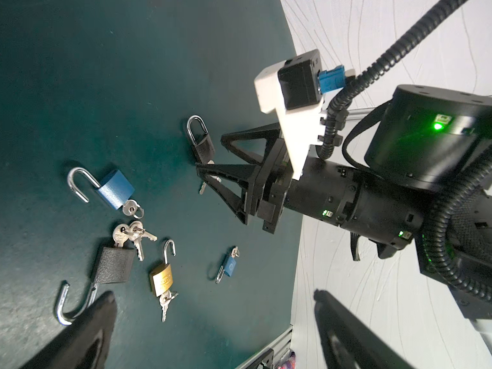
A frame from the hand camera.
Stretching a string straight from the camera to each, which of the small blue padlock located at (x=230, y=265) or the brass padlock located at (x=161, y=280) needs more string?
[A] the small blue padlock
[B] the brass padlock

[A] the small blue padlock

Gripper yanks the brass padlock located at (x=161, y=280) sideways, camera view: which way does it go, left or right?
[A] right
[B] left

[A] right

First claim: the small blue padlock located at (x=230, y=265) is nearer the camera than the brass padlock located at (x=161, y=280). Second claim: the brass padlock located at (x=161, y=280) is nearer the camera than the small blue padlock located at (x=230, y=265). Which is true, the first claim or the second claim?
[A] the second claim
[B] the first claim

[A] the second claim

